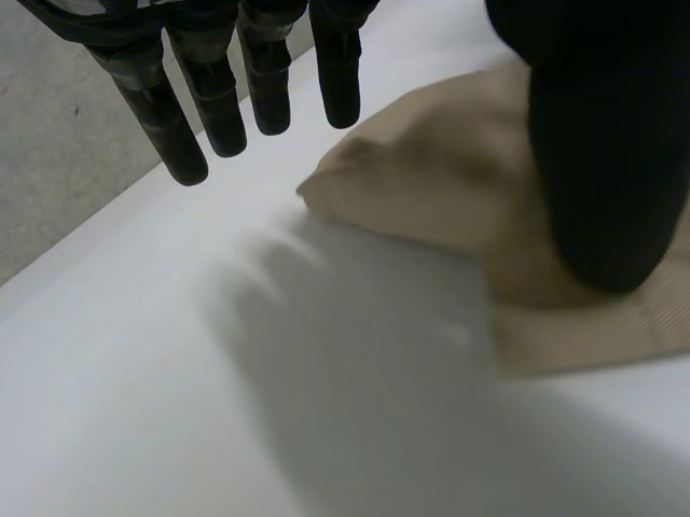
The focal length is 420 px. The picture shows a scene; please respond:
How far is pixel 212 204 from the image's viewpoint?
1.257ft

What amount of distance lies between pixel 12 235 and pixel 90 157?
4.91 inches

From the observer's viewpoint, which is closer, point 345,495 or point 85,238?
point 345,495

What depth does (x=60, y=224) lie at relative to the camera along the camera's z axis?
509mm

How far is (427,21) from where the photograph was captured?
1.681 feet

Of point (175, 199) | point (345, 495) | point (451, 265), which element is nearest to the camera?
point (345, 495)

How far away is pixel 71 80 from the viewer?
48.0 centimetres

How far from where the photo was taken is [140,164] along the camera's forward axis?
1.777ft

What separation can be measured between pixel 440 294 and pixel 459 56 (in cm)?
29.8

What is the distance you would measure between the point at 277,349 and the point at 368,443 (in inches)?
2.98

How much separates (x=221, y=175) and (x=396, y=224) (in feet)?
0.792

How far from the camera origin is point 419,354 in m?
0.205

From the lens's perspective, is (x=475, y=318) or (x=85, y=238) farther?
(x=85, y=238)

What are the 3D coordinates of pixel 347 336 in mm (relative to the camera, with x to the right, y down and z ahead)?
(1, 40, 225)

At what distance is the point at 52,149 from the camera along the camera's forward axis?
0.487 m

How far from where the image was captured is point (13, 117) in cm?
46.1

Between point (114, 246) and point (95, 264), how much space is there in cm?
2.5

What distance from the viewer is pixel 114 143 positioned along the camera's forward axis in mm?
521

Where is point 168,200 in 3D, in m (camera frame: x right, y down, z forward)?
(-0.182, -0.063, 0.434)

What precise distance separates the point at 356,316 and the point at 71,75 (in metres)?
0.471

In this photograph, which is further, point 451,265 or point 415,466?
point 451,265

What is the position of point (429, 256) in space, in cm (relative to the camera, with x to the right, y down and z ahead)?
(4.9, -0.3, 24.7)

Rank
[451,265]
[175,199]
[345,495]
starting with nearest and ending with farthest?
[345,495], [451,265], [175,199]
